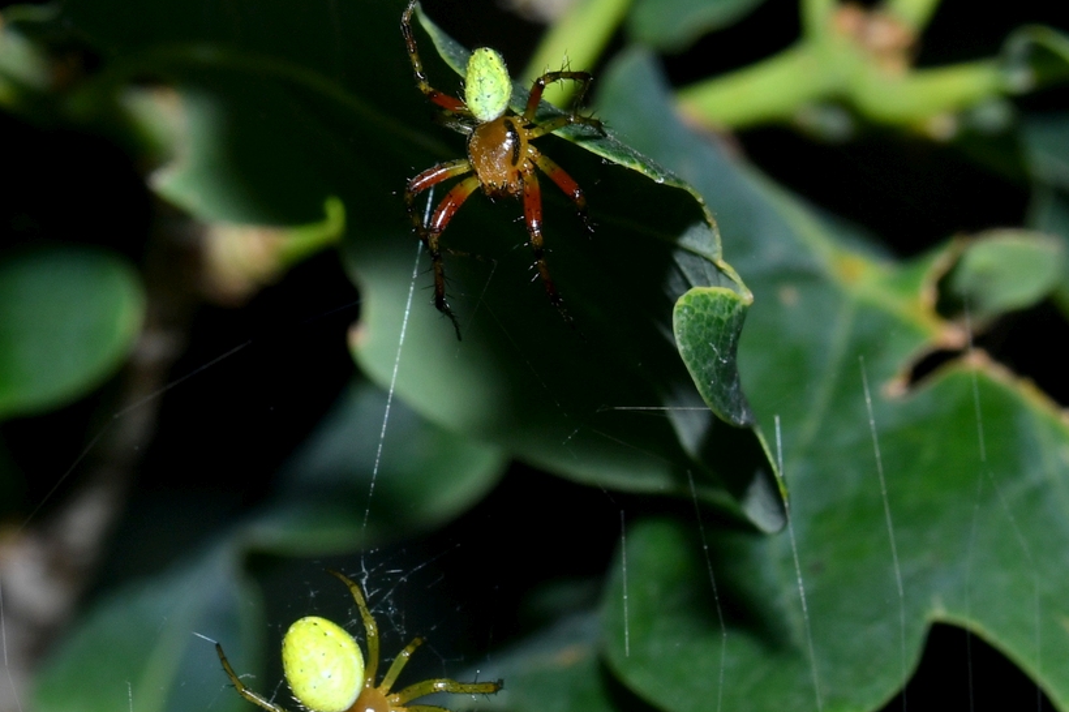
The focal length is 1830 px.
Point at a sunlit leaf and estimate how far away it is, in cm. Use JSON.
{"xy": [38, 343], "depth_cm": 8.5}
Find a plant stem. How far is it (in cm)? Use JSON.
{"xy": [838, 85], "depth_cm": 8.3}
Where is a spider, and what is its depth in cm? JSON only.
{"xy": [493, 149], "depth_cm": 7.4}
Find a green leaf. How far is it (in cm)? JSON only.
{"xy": [347, 474], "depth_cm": 9.1}
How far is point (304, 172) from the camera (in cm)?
7.2
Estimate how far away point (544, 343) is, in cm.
7.0
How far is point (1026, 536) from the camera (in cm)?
7.4
